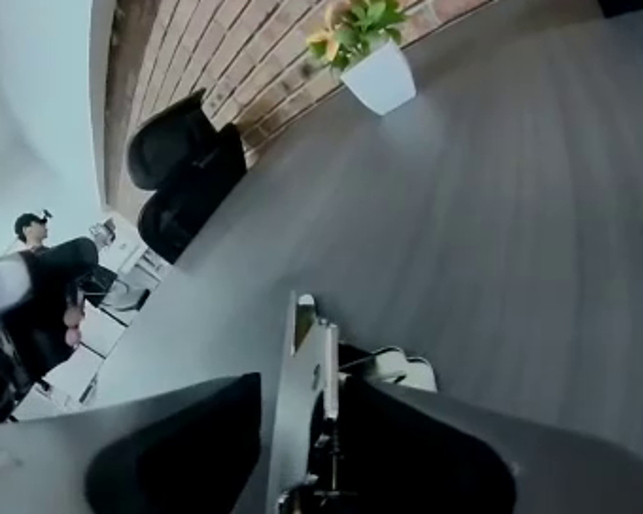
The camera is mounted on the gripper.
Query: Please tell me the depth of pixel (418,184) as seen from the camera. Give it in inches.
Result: 7.4
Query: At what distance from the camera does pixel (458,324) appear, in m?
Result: 0.111
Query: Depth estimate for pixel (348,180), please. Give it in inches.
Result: 10.4
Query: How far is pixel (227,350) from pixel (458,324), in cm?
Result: 17.1
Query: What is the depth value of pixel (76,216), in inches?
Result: 117.5
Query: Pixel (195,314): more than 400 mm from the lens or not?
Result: no
